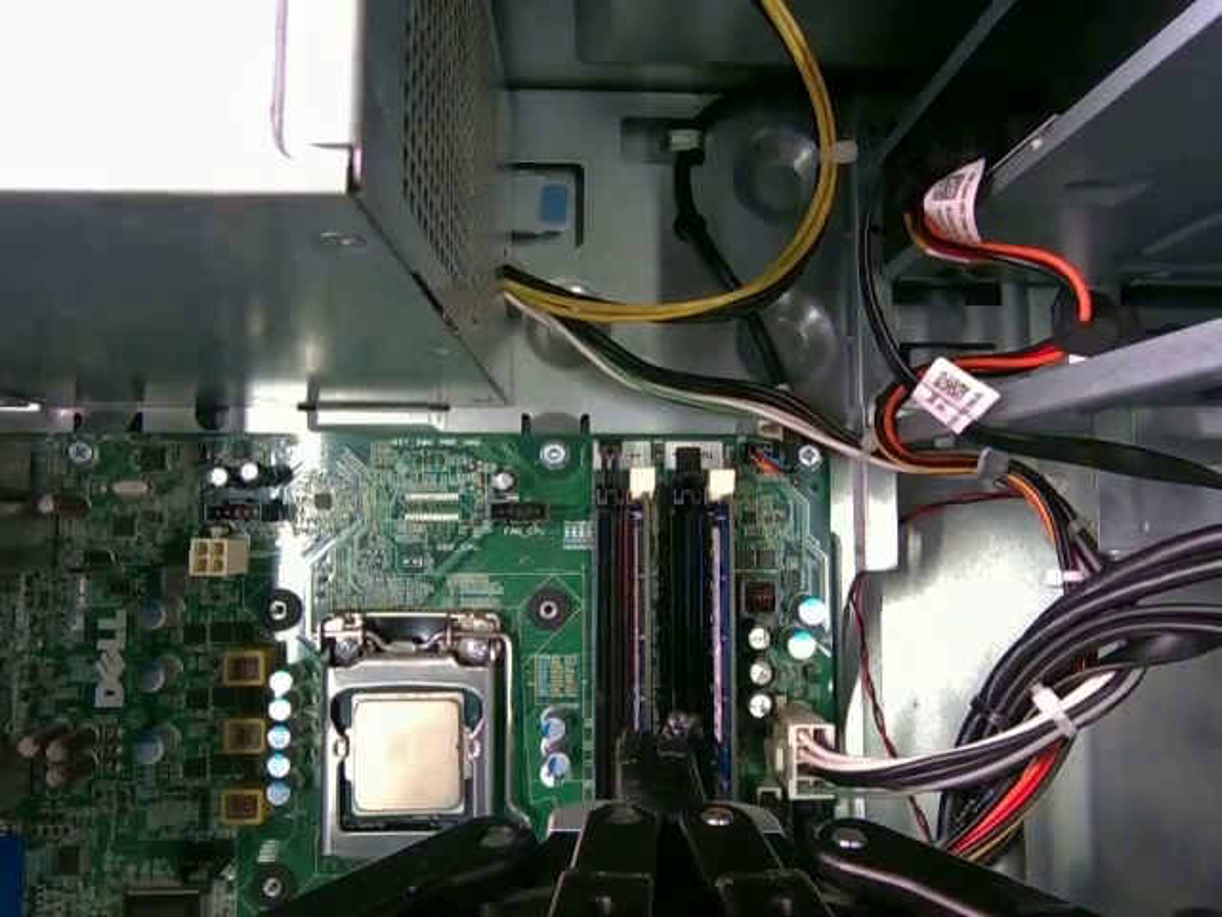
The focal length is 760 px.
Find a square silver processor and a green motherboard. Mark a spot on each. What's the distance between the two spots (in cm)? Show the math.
Square silver processor: at (405, 736), depth ≈ 20.4 cm
Green motherboard: at (294, 654), depth ≈ 20.9 cm
Difference in the image plane ≈ 3.8 cm
Depth difference = 20.9 - 20.4 = 0.5 cm
Straight-line distance = √(difference in the image plane² + depth difference²) = √(3.8² + 0.5²) = 3.8 cm
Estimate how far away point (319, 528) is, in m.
0.212
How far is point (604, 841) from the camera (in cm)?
9.9
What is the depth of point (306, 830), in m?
0.206
